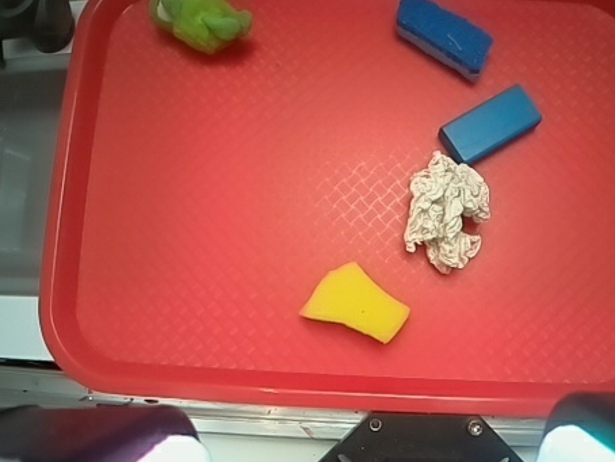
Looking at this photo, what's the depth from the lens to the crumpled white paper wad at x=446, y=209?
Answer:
0.264 m
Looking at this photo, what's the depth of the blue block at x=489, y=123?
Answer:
0.289 m
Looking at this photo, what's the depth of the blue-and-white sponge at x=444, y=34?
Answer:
0.293 m
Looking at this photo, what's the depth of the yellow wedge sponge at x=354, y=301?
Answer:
0.270 m
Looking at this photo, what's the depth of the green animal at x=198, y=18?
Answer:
0.282 m
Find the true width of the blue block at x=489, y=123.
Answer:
0.031 m
